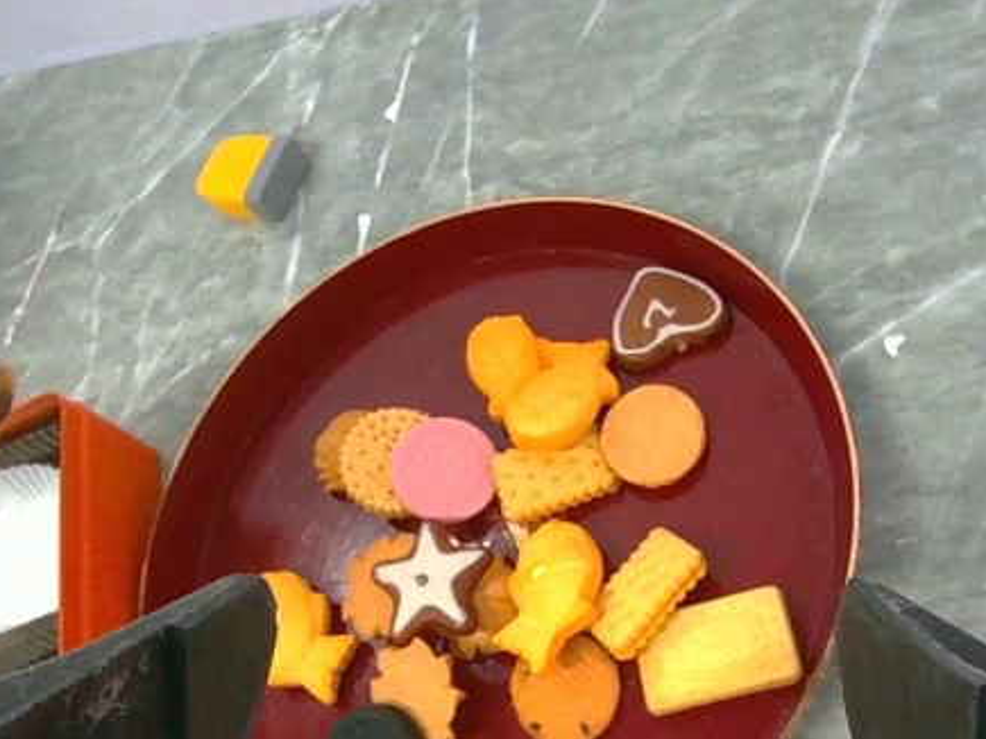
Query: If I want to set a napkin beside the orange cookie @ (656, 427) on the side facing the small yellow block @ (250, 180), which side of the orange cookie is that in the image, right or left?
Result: left
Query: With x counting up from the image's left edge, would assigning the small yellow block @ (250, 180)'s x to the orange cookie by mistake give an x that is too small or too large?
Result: too small
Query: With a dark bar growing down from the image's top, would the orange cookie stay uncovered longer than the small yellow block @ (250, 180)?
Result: yes
